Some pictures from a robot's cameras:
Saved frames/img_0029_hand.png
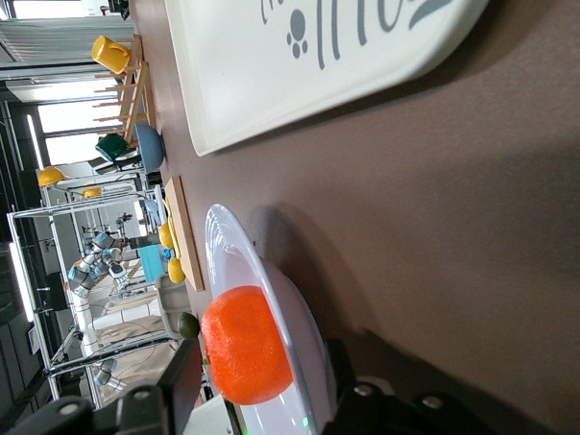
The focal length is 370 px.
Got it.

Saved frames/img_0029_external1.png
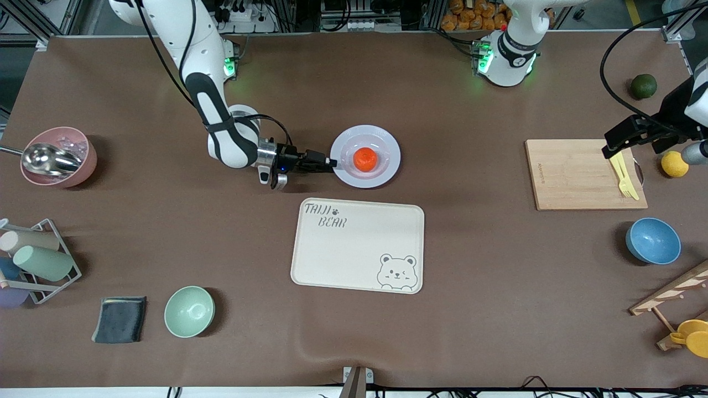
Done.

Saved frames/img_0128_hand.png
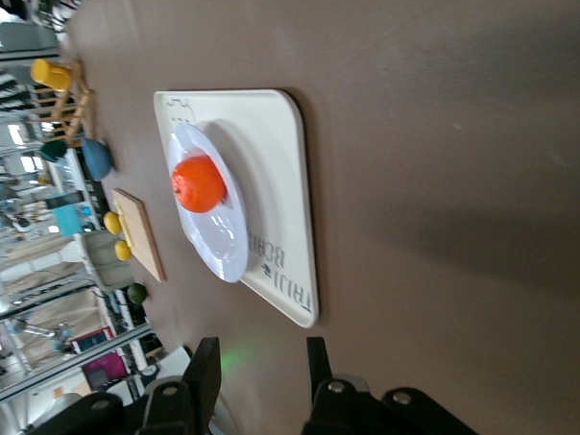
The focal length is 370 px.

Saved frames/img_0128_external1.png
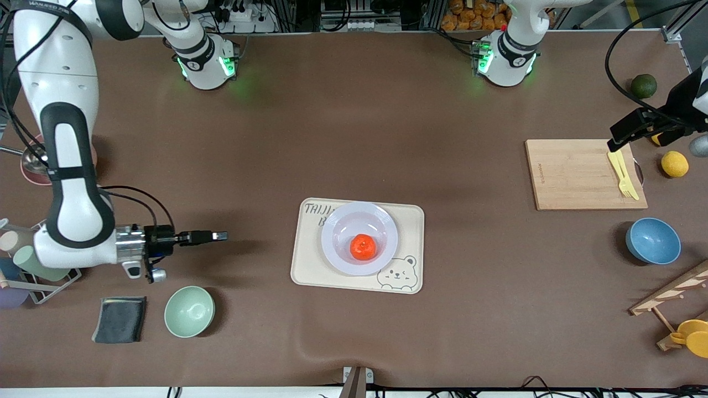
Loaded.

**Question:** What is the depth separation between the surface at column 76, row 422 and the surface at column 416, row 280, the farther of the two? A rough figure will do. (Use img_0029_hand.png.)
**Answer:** 1 inch.

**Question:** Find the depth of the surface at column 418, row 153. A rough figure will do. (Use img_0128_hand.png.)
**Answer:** 10 inches.

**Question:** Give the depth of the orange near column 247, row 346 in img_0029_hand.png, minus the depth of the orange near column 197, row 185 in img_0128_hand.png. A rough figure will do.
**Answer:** -10 inches.

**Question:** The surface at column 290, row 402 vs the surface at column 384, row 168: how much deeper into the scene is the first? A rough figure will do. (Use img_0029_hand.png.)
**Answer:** 6 inches.

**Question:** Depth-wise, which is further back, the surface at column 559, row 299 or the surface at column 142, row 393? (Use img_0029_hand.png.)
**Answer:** The surface at column 142, row 393.

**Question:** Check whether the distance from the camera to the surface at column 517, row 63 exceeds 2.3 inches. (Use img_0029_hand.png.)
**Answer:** Yes.

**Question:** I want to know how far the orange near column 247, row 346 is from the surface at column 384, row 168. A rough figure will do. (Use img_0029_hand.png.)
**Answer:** 5 inches.

